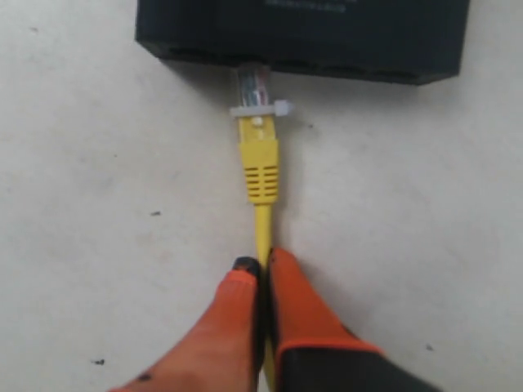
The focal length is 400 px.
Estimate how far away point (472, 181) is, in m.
0.132
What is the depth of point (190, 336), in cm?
7.5
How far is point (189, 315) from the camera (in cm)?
13.1
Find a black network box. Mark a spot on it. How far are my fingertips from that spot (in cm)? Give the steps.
Where the fingertips would meet: at (265, 292), depth ≈ 12.0 cm
Black network box: at (398, 41), depth ≈ 10.3 cm
Forward = object depth - fingertip depth = 10.3 - 12.0 = -1.7 cm
Right of the fingertips ≈ 3.4 cm
Down from the fingertips ≈ -6.9 cm
Total distance = sqrt(forward^2 + right^2 + down^2) = sqrt((-1.7)^2 + 3.4^2 + (-6.9)^2) = 7.9 cm
